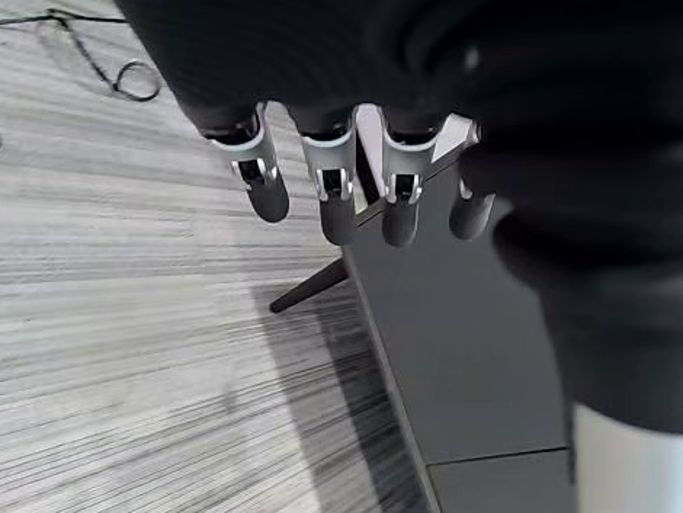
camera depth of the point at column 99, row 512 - 533 mm.
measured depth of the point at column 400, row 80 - 78 mm.
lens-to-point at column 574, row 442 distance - 85 mm.
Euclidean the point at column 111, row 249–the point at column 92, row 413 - 222 mm.
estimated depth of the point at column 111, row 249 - 661 mm.
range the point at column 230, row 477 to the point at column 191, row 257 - 341 mm.
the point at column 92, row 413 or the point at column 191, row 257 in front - The point at column 92, row 413.
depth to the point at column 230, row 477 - 655 mm.
